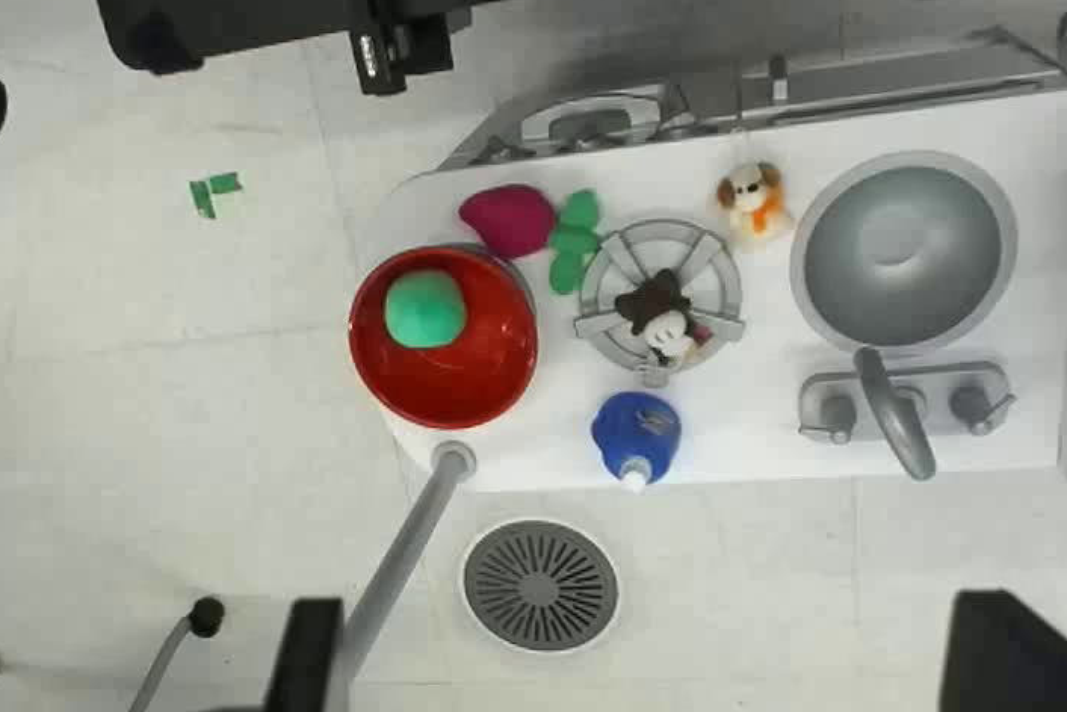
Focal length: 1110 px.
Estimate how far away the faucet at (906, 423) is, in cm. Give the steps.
Actual span ≈ 10.5 cm
Opposite edges: (869, 348), (932, 475)
Span in the image = √((932 - 869)² + (475 - 348)²) = 142 px
Depth = focal length × actual span / span in the image = 1110 × 10.5 / 142 = 82.1 cm
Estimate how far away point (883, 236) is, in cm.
88.4
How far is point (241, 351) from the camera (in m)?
1.576
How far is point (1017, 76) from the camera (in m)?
0.861
